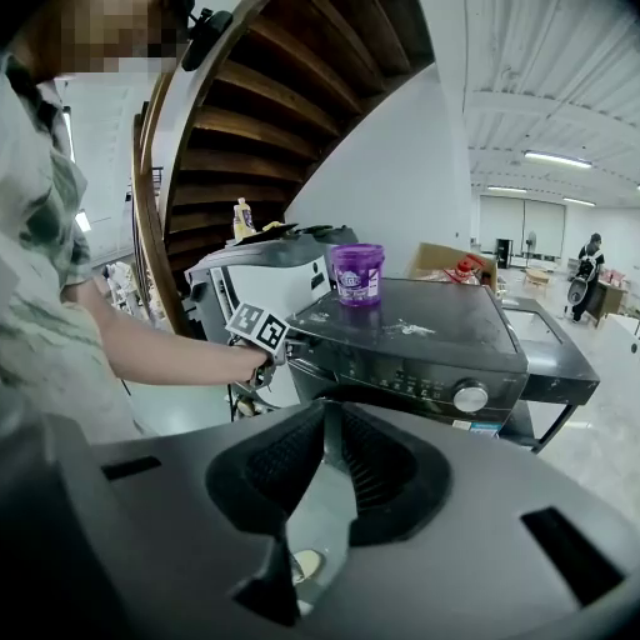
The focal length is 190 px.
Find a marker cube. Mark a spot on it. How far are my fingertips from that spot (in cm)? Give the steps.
Where the fingertips would meet: pixel (321, 402), depth ≈ 10.7 cm
Marker cube: pixel (256, 329), depth ≈ 30.5 cm
Ahead = object depth − fingertip depth = 30.5 − 10.7 = 19.8 cm
Right of the fingertips ≈ -12.1 cm
Down from the fingertips ≈ -2.7 cm
Straight-line distance = √(ahead² + right² + down²) = √(19.8² + (-12.1)² + (-2.7)²) = 23.4 cm
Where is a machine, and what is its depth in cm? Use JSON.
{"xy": [418, 336], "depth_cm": 40.7}
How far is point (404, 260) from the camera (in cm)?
170.4
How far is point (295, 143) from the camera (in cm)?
126.3
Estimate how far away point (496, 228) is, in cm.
422.3
